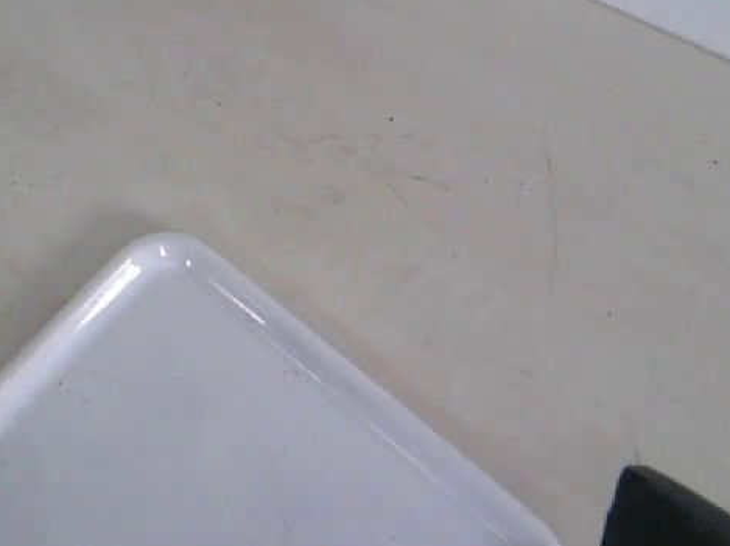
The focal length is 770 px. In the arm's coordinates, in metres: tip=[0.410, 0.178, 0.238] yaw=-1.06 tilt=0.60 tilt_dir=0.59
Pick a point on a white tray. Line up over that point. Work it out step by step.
White tray: at (218, 528)
Going straight down, the gripper lands at: (309, 506)
Gap right in the image ≈ -0.040 m
Gap up in the image ≈ -0.011 m
Image right, in the arm's axes = (cos(yaw), sin(yaw)) = (cos(-1.06), sin(-1.06)) = (0.489, -0.872)
Image up, in the arm's axes = (-sin(yaw), cos(yaw)) = (0.872, 0.489)
Move = gap right × image right + gap up × image up = -0.040 × (0.489, -0.872) + (-0.011) × (0.872, 0.489) = (-0.029, 0.030) m
Target = tip + move = (0.410, 0.178) + (-0.029, 0.030) = (0.381, 0.208) m
Length of the move = √((-0.029)² + 0.030²) = 0.042 m
Already lined up (within 0.02 m)? 0.042 ≥ 0.02, so no
